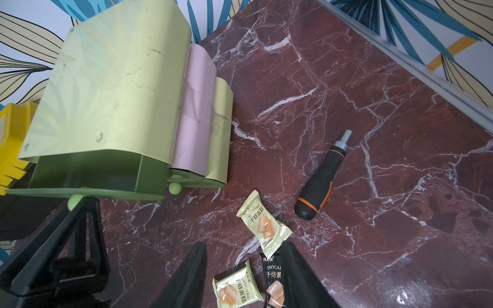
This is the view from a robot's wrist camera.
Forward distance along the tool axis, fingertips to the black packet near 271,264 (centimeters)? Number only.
10.4
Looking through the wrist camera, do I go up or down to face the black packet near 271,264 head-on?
down
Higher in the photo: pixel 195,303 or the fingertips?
the fingertips
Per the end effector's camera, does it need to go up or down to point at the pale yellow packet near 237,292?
down
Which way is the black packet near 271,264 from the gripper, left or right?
right
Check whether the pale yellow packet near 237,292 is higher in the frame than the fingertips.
no
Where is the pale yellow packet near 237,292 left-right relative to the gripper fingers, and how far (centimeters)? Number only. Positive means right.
-0.9
